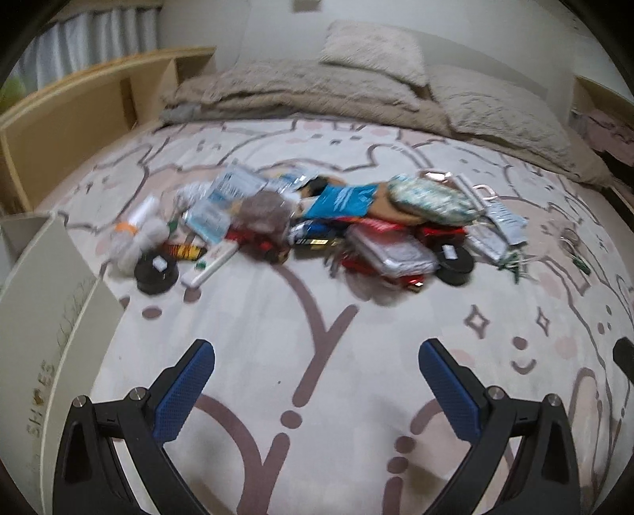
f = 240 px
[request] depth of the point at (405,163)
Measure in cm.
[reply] I'd say 39.5 centimeters.
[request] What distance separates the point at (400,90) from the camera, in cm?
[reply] Estimated at 57.6 centimeters.
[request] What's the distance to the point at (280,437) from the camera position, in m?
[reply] 0.127 meters or so.
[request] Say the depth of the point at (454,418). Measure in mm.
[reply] The point at (454,418) sits about 68 millimeters away.
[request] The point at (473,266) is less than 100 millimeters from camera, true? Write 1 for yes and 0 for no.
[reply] 0
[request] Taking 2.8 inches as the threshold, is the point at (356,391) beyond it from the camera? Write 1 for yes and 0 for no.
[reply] 1
